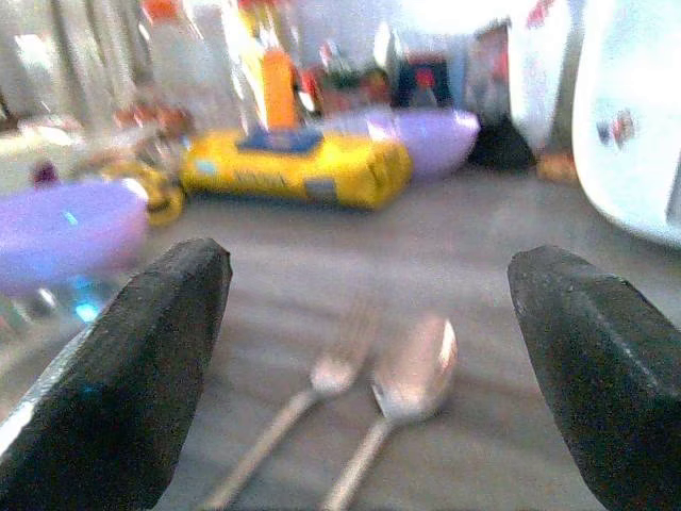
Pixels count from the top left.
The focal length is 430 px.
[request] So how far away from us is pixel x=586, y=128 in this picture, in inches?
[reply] 15.3 inches
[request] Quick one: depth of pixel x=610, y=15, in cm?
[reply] 40.8 centimetres
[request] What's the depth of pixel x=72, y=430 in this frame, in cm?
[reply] 5.3 centimetres
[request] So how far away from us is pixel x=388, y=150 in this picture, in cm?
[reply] 46.3 centimetres
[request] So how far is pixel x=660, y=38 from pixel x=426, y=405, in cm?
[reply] 40.3 centimetres
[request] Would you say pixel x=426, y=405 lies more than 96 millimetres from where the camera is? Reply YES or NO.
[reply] YES
